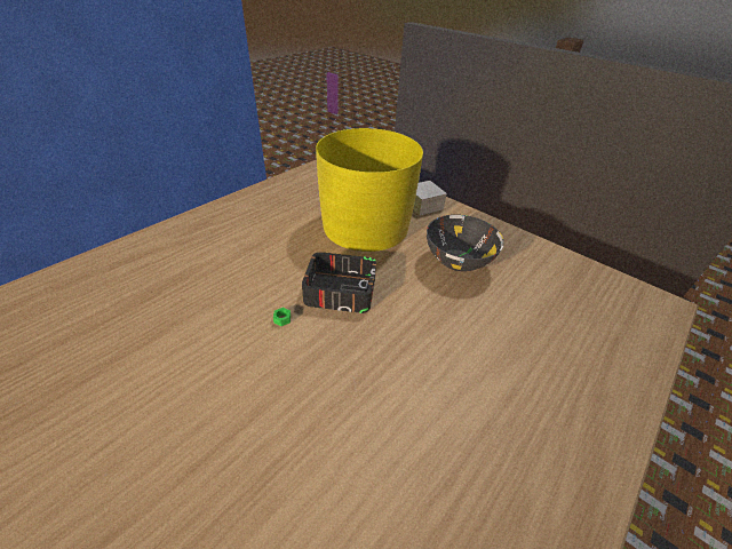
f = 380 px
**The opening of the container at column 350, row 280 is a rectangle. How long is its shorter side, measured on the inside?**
0.05 meters

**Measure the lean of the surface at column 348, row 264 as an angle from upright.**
0 degrees

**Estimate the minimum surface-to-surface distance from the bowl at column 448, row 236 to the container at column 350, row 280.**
0.06 meters

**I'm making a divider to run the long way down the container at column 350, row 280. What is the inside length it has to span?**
0.06 meters

